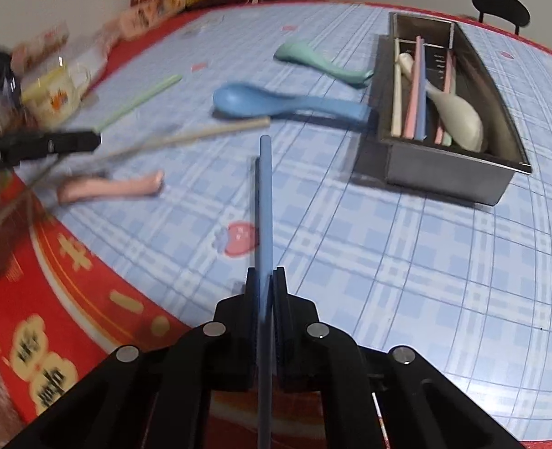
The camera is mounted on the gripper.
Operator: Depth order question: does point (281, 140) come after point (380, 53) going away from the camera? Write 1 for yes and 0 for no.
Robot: 0
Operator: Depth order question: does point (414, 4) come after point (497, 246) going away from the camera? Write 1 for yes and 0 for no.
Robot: 1
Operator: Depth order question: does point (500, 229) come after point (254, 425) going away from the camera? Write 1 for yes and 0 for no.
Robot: 1
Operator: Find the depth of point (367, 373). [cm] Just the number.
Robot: 7.0
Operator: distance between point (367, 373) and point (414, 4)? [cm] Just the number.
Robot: 136.5
